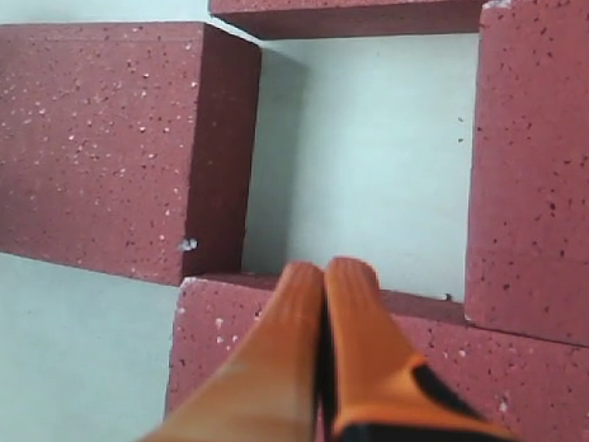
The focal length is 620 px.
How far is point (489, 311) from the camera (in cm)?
22.2
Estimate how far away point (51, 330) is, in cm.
37.0
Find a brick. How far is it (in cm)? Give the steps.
Pixel: (90, 145)
Opposite edges: (92, 24), (92, 268)
Span in pixels = 268 - 24 = 244 px
Real span: about 12.0 cm
Depth = focal length * real span / span in pixels = 620 * 12.0 / 244 = 30.5 cm
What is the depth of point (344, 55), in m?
0.305
